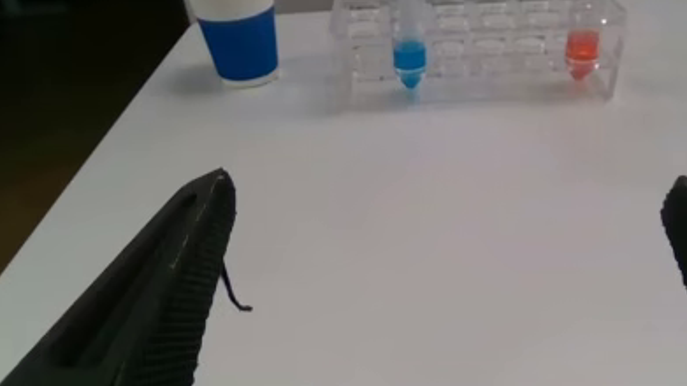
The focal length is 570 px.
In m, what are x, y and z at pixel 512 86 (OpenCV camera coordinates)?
(0.150, -0.094, 0.497)

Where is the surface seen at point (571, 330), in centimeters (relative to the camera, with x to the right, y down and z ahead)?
(12.3, 7.4, 29.3)

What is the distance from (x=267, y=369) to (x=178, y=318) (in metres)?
0.22

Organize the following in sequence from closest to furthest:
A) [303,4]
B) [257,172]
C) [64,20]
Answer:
[257,172]
[303,4]
[64,20]

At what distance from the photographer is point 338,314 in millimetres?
323

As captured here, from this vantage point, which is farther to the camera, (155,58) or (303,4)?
(155,58)

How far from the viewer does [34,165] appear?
2015 mm

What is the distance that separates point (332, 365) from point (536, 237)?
0.15m

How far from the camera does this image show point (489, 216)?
37.1cm

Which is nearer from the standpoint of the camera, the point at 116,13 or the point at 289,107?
the point at 289,107

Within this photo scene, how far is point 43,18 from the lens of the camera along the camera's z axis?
10.326 feet

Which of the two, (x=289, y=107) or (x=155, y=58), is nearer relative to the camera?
(x=289, y=107)

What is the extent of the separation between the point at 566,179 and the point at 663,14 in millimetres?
340

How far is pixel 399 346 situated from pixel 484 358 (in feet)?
0.15

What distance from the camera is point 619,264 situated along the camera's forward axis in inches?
12.79

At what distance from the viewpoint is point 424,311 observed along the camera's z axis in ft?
1.04

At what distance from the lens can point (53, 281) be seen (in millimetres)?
374

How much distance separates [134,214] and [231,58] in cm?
18.8

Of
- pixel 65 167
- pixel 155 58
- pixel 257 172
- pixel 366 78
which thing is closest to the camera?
pixel 257 172

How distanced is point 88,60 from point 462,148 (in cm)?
261.3

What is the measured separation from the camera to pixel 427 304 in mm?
321

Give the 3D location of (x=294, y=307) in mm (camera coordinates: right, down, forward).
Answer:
(-28, 67, 331)

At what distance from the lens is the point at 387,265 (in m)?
0.35
